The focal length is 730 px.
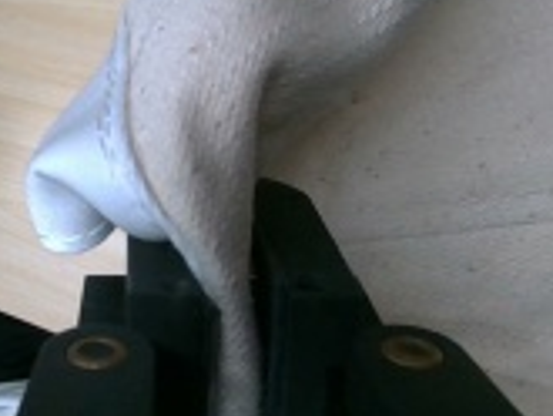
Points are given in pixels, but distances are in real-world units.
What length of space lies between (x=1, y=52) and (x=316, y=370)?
0.387m

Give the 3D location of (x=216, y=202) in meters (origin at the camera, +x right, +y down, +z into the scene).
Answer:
(-0.007, -0.001, 0.081)

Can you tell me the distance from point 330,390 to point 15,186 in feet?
1.248

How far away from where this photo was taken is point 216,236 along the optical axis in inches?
3.19

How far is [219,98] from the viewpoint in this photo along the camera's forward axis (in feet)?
0.262

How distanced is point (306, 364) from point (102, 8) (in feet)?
1.136

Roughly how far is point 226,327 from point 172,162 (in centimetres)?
2.0

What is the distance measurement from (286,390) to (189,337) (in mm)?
12

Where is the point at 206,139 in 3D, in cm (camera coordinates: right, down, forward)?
(-0.8, -0.8, 8.0)

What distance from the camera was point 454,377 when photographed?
0.072 meters

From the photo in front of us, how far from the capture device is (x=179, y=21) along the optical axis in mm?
80

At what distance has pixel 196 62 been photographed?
0.079m

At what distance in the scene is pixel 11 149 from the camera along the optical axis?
1.375 feet

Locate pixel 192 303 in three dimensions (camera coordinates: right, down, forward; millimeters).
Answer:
(-9, 10, 79)

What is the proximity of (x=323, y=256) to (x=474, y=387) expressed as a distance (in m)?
0.023

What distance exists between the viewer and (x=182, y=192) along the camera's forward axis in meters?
0.078

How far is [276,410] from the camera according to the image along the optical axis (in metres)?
0.082

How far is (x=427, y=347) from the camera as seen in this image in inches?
3.00

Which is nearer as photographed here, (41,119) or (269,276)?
(269,276)

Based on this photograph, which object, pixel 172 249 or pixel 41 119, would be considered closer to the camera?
pixel 172 249
